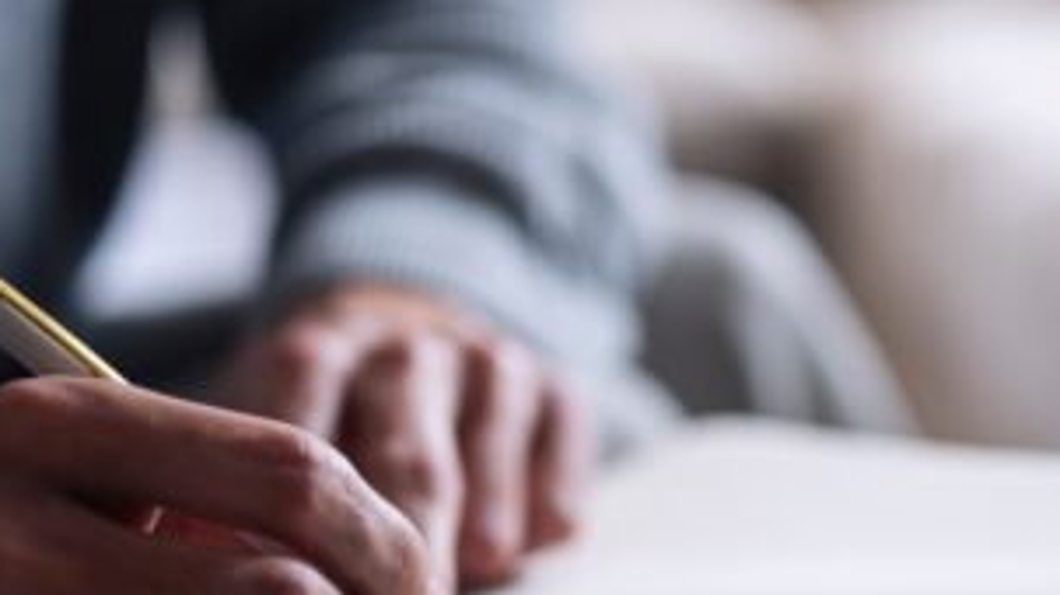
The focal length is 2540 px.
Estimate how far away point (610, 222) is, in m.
0.64
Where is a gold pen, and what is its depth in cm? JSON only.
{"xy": [75, 358], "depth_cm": 39.1}
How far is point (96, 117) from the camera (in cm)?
67.0
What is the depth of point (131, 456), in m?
0.37
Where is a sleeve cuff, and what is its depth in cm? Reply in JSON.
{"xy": [449, 264], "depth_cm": 56.7}
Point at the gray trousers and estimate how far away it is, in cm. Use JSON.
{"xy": [753, 327], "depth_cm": 66.6}
